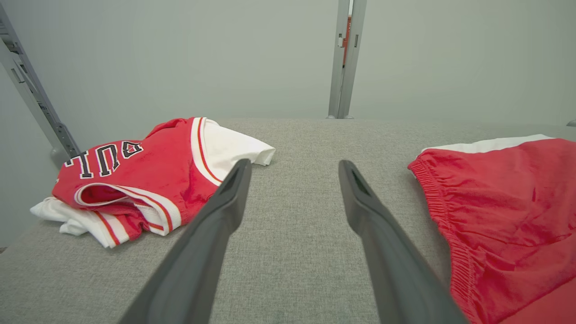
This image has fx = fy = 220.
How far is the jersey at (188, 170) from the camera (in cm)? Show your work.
Actual size ≈ 26.2 cm
Edge pixels: (47, 220), (266, 143)
Apparent size = √((266 - 47)² + (220 - 143)²) = 232 px
Distance from the camera = focal length · actual size / apparent size = 220 · 26.2 / 232 = 24.8 cm
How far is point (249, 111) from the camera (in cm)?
76.9
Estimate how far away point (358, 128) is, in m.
0.41
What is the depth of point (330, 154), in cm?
32.6
